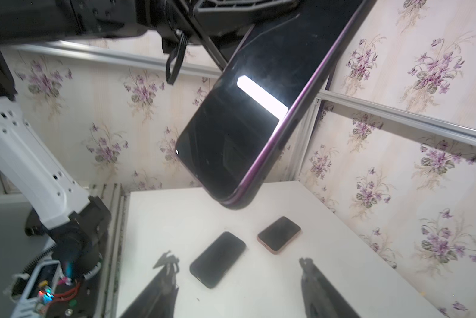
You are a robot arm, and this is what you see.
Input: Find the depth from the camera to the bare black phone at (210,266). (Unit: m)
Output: It's roughly 0.475 meters from the lens.
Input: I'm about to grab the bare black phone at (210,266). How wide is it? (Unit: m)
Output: Maybe 0.071 meters.
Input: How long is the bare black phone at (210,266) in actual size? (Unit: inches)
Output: 5.7 inches or so.
